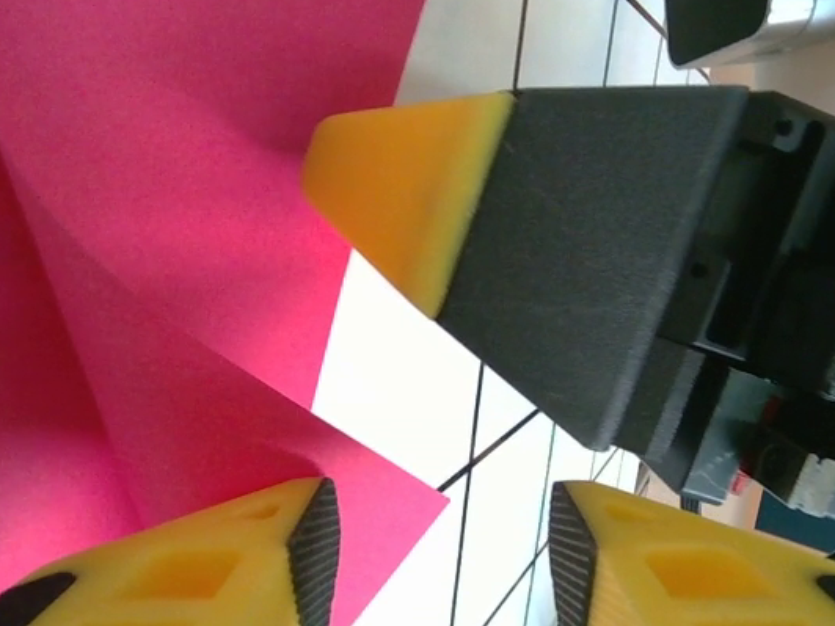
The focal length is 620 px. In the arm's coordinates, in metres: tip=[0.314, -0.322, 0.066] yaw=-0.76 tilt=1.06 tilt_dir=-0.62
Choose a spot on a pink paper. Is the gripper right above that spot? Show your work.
Pink paper: pixel (160, 49)
Spot straight below the gripper: (355, 473)
Offset right in the picture: about 0.002 m
Offset up in the picture: about 0.066 m
Picture right, in the arm's axes = (cos(yaw), sin(yaw)) = (cos(-0.76), sin(-0.76)) = (0.725, -0.689)
Picture up, in the arm's axes = (-sin(yaw), cos(yaw)) = (0.689, 0.725)
Move = offset right * picture right + offset up * picture up = 0.002 * (0.725, -0.689) + 0.066 * (0.689, 0.725) = (0.047, 0.046) m
Target = tip + move = (0.314, -0.322) + (0.047, 0.046) = (0.361, -0.276) m
Length of the move = sqrt(0.047^2 + 0.046^2) = 0.066 m
Lined up (within 0.02 m)? 0.066 >= 0.02, so no
